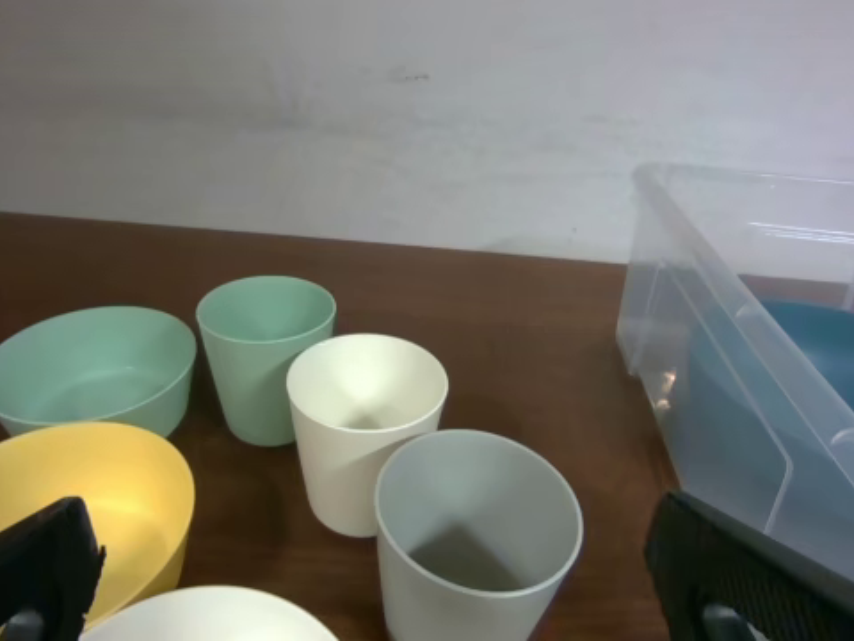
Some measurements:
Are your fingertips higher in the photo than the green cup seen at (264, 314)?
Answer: no
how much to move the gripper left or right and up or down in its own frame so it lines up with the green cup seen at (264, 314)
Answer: left 7.4 cm / down 8.7 cm
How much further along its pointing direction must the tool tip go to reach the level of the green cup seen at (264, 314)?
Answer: 26.5 cm
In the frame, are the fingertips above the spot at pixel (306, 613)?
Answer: yes
